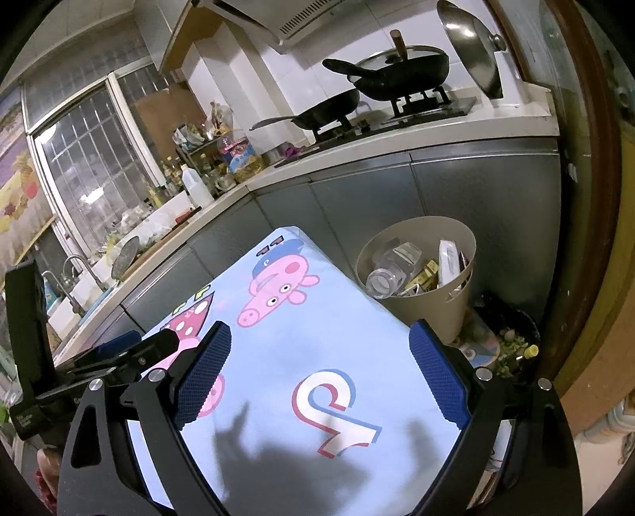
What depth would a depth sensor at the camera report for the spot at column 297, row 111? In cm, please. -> 124.5
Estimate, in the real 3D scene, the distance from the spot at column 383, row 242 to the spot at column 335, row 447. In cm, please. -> 39.0
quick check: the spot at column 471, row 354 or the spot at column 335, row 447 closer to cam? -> spot at column 335, row 447
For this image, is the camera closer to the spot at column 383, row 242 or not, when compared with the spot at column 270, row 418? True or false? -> false
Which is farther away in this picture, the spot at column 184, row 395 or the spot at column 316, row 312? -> spot at column 316, row 312
